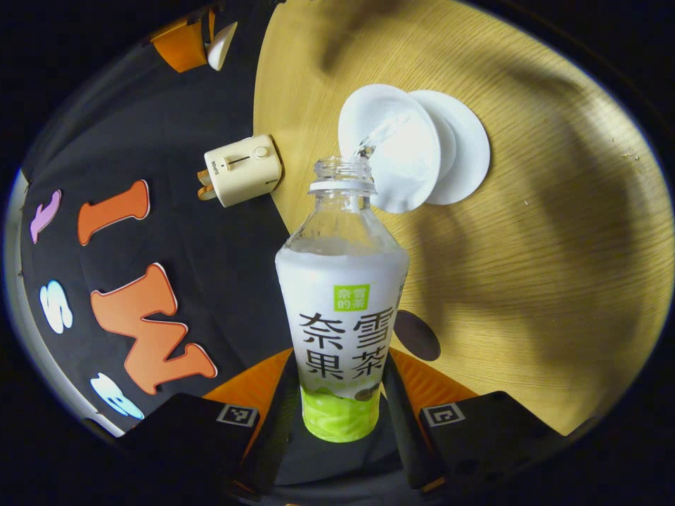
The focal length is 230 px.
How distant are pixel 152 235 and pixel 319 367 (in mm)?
581

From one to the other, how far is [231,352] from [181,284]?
0.277 meters

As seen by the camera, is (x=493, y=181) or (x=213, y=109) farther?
(x=213, y=109)

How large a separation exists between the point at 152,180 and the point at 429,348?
71.0 centimetres

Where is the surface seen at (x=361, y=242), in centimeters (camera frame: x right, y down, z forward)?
(0.9, -0.4, 8.4)

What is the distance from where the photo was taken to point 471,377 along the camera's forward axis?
21.3 cm

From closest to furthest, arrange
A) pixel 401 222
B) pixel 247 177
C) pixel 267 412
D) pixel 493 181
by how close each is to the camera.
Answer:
pixel 267 412
pixel 493 181
pixel 401 222
pixel 247 177

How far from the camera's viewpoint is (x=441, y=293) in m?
0.218

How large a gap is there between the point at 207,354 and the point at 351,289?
0.675 metres

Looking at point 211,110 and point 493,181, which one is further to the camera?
point 211,110

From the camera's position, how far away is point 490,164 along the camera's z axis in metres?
0.117

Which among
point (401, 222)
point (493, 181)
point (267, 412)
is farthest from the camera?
point (401, 222)

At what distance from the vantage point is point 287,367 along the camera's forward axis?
108mm

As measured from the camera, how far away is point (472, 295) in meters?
0.181

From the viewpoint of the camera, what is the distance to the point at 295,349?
0.103 metres

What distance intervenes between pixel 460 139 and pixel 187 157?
1.952 feet

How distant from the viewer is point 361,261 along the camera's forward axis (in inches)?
3.10

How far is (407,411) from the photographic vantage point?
0.220 ft

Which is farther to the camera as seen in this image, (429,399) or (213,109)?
(213,109)

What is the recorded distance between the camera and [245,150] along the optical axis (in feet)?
1.299

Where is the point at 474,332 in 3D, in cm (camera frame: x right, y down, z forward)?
(14.4, 9.4, 19.1)

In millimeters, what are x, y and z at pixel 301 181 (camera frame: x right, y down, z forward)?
(-69, -157, 413)

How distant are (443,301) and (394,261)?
6.91 inches
